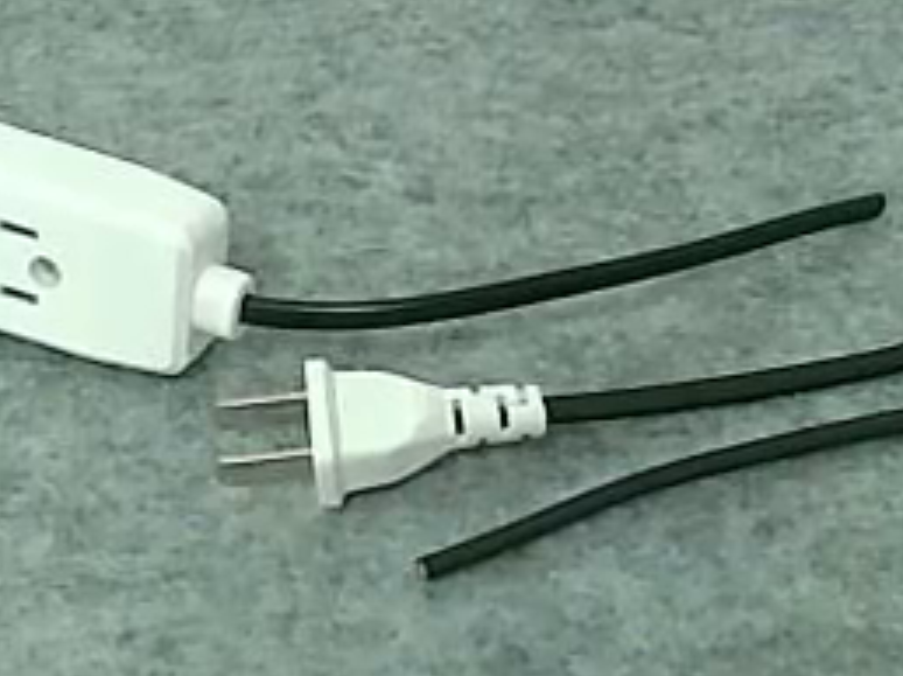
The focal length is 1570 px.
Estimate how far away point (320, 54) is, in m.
0.336
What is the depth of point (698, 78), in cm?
33.5
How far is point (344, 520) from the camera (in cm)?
25.7
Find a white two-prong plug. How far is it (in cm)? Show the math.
Location: (376, 429)
Edges: (372, 487), (387, 373)
Apparent size = √((387 − 372)² + (487 − 373)²) = 115 px
True size ≈ 1.9 cm
Depth = focal length × true size ÷ apparent size = 1570 × 1.9 ÷ 115 = 25.9 cm
